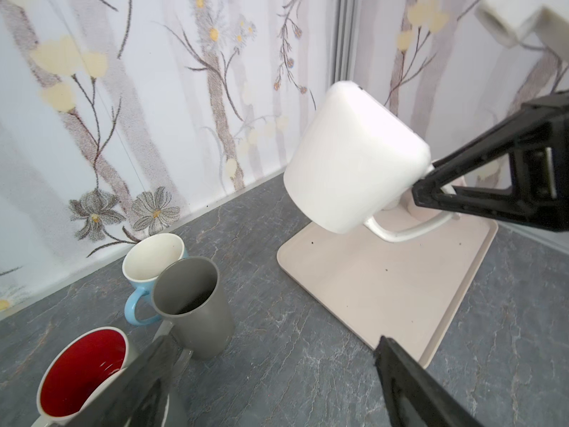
Question: In this image, is the beige tray at 388,289 over 20 cm away from the camera?
Answer: yes

Question: Checking: how far is the red-lined mug at 83,372 from my camera right now, in cm? Round it.
Answer: 27

Question: Pixel 471,55 closer than 28 cm to the lens?
Answer: no

Question: What is the distance between the camera and pixel 382,360, in cm? Round it.
Answer: 9

